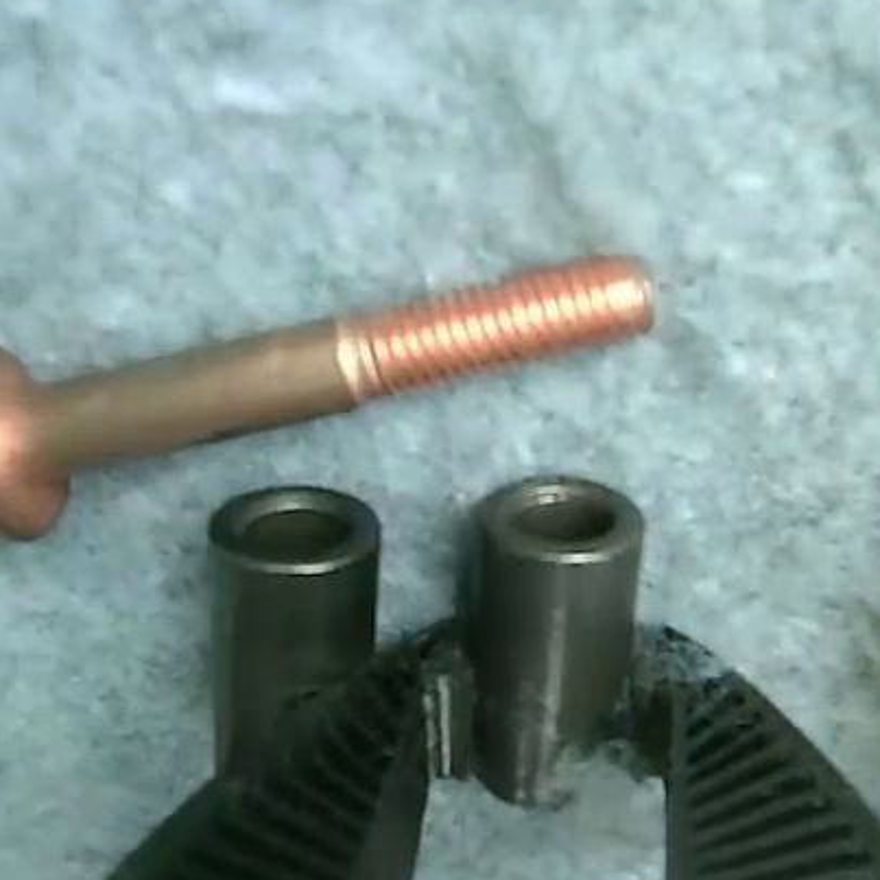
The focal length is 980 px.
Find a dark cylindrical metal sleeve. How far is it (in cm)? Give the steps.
Position in the image: (295, 551)
Edges: (214, 632), (373, 626)
Size in the image = √((373 − 214)² + (632 − 626)²) = 159 px
Actual size ≈ 1.7 cm
Distance = focal length × actual size ÷ size in the image = 980 × 1.7 ÷ 159 = 10.5 cm
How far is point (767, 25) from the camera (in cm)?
8.9
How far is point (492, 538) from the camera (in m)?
0.098
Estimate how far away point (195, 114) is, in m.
0.093
